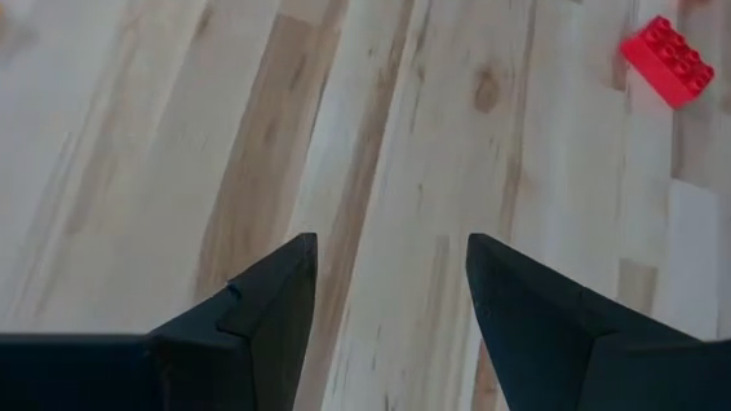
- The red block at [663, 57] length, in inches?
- Probably 2.5 inches.
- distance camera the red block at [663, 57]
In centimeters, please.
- Around 31.3 centimeters.
